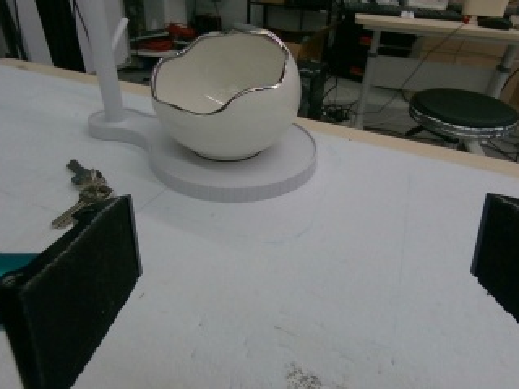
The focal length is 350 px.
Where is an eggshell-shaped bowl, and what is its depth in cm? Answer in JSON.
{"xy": [226, 86], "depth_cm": 36.4}
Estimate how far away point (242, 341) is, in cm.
19.4
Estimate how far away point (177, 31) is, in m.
2.582
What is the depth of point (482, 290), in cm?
23.3
